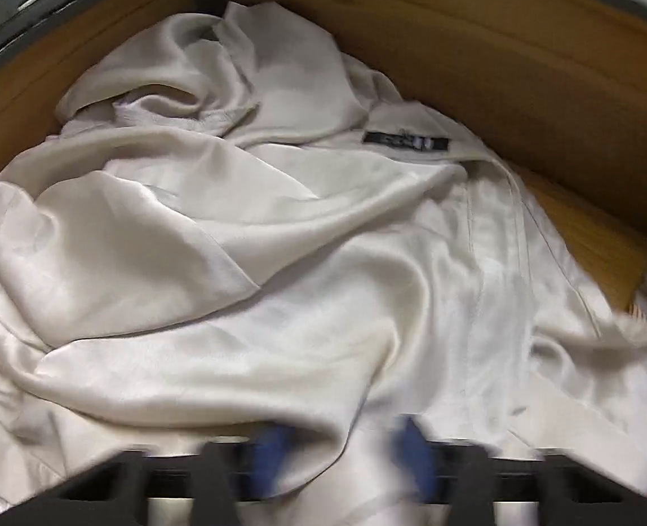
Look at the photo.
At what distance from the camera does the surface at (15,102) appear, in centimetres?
23.2
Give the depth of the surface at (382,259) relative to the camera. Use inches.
7.5
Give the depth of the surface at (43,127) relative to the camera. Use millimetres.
260
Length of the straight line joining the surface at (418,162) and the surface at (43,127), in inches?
10.9
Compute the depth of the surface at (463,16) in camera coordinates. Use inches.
7.8
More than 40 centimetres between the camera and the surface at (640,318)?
No.
